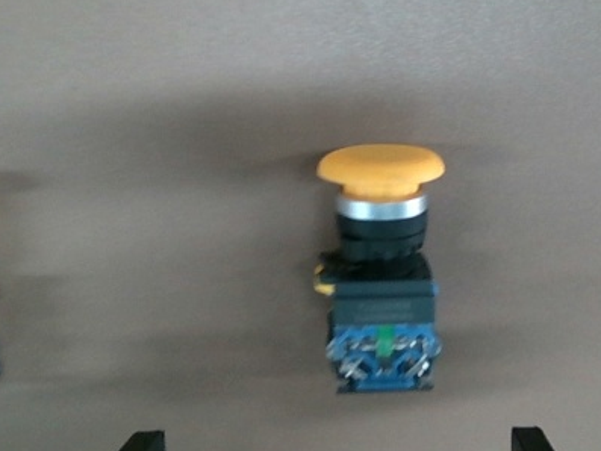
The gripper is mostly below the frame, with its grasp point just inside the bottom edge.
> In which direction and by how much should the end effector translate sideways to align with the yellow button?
Around 0.4 in to the right.
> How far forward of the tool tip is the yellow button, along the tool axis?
Close to 1.1 in.
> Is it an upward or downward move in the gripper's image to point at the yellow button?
Shift up.
